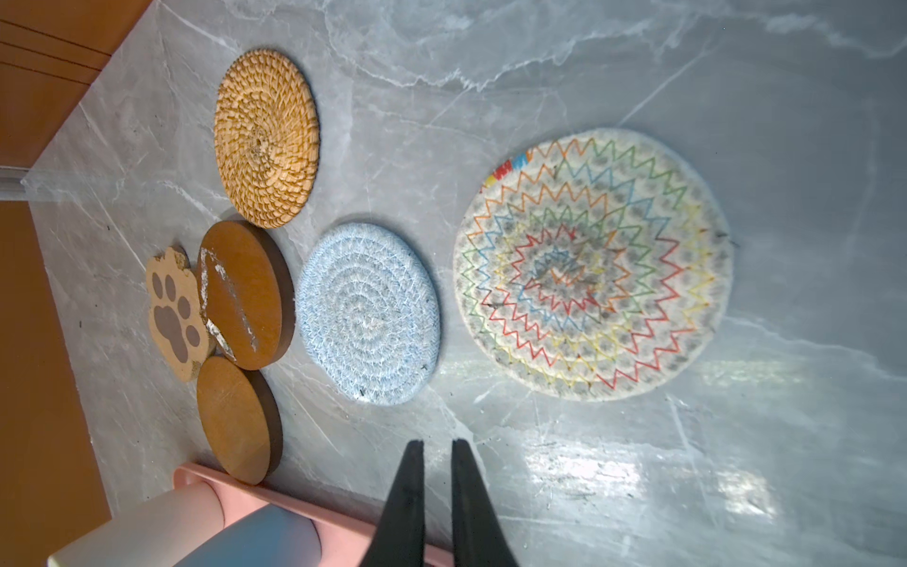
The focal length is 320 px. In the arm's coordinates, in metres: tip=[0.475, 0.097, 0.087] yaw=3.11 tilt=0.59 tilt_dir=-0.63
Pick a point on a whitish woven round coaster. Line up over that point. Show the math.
Whitish woven round coaster: at (593, 251)
Spot straight below the gripper: (505, 369)
Gap right in the picture ≈ 0.034 m
Gap up in the picture ≈ 0.054 m
Picture right, in the arm's axes = (cos(yaw), sin(yaw)) = (cos(3.11), sin(3.11)) = (-1.000, 0.032)
Picture up, in the arm's axes = (-sin(yaw), cos(yaw)) = (-0.032, -1.000)
Move = gap right · picture right + gap up · picture up = 0.034 · (-1.000, 0.032) + 0.054 · (-0.032, -1.000) = (-0.036, -0.053) m
Goal = tip + move = (0.475, 0.097) + (-0.036, -0.053) = (0.439, 0.044) m
Length of the move = √((-0.036)² + (-0.053)²) = 0.064 m
Lined up before moving (within 0.02 m)? 0.064 ≥ 0.02, so no
